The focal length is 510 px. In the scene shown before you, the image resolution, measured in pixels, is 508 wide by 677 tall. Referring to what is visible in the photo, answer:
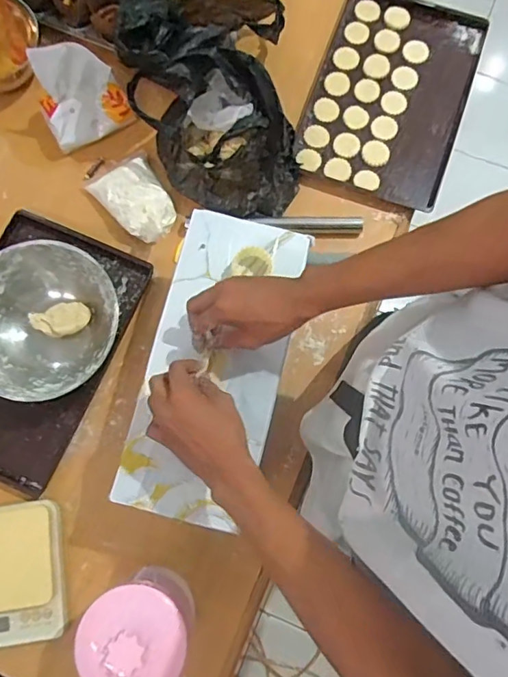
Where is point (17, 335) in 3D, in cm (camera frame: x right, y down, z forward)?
(-33.6, -0.4, 72.5)

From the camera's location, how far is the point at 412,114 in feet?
2.748

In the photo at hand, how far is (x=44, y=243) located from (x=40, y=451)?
11.70 inches

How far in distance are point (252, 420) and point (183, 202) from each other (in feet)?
1.238

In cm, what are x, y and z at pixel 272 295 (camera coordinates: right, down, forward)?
(2.0, -4.6, 54.5)

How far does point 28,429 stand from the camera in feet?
2.443

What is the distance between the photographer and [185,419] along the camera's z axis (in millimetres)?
501

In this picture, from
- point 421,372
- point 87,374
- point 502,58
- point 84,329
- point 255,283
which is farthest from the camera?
point 502,58

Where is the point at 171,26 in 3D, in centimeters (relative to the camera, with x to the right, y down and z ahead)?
(-11.7, -44.2, 72.2)

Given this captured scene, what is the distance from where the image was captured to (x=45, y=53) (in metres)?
0.723

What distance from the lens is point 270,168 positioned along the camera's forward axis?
0.773 meters

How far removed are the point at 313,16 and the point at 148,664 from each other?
3.131ft

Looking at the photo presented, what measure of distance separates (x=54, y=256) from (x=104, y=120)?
0.798 feet

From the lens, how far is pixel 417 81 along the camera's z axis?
849mm

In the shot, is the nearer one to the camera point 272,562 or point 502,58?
point 272,562

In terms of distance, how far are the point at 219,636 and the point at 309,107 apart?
817 millimetres

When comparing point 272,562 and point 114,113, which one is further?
point 114,113

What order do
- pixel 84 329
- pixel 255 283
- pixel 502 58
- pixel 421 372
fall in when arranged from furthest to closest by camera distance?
pixel 502 58, pixel 84 329, pixel 255 283, pixel 421 372

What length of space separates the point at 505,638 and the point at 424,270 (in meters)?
0.291

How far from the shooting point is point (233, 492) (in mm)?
463

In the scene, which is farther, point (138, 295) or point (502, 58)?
point (502, 58)

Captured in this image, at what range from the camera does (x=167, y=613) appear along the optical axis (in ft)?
1.829

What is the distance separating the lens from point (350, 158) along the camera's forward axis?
2.713 feet
